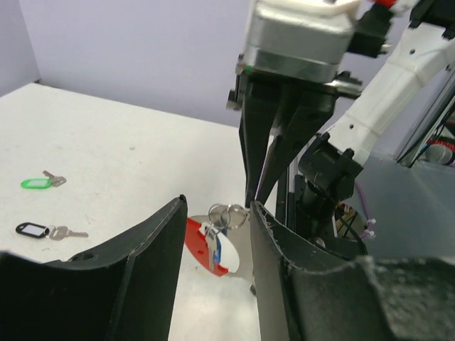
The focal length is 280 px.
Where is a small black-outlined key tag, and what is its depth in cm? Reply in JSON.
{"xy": [32, 230], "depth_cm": 40.8}
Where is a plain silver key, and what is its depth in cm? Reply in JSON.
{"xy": [60, 232], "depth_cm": 41.4}
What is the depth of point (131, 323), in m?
0.07
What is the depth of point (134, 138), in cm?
63.0
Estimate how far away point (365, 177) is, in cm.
63.5
